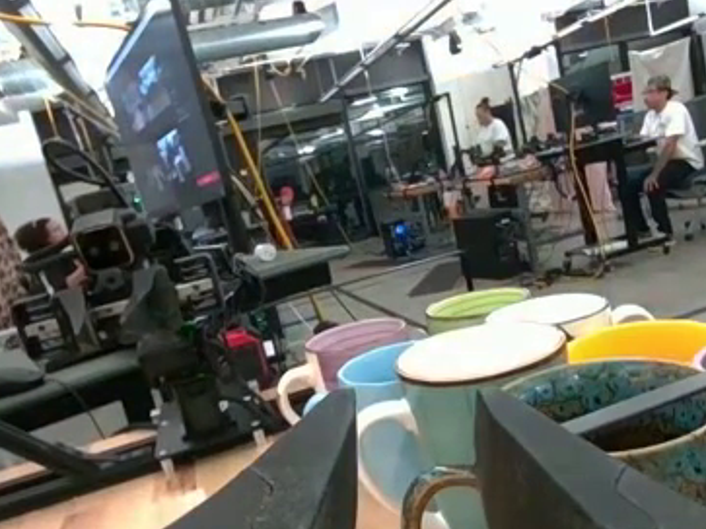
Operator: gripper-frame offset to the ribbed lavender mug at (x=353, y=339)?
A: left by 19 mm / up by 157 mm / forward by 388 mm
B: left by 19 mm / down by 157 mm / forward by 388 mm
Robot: B: left by 19 mm / down by 157 mm / forward by 388 mm
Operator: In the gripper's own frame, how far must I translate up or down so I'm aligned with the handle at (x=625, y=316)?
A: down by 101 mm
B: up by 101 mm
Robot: A: down by 101 mm
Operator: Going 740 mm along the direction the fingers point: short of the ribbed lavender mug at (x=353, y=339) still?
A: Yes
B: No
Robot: B: No
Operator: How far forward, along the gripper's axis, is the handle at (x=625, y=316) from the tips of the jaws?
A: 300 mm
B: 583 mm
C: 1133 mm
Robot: A: 300 mm
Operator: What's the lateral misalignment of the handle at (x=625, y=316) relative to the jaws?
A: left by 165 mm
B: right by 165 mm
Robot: B: right by 165 mm
